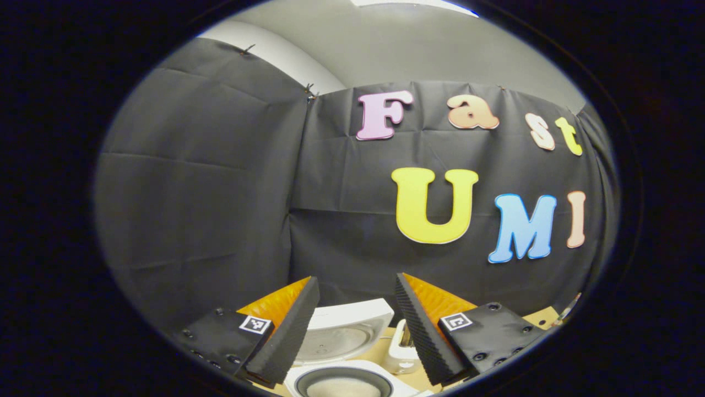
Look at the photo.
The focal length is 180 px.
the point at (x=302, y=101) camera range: 36 in
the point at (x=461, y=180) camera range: 24 in
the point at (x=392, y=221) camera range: 27 in
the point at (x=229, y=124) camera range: 21 in
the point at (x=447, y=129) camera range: 26 in
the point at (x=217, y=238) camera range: 20 in
